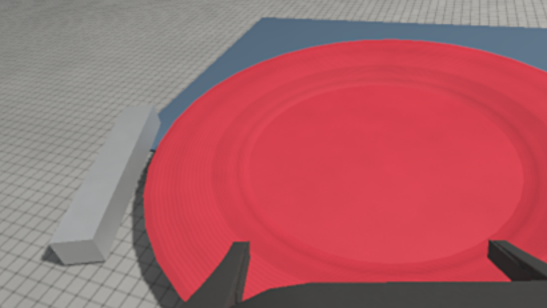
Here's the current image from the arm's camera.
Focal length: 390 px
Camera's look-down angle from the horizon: 39 degrees
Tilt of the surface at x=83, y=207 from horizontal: 0 degrees
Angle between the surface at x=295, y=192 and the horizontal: 0 degrees
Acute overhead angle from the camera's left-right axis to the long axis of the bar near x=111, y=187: 90 degrees
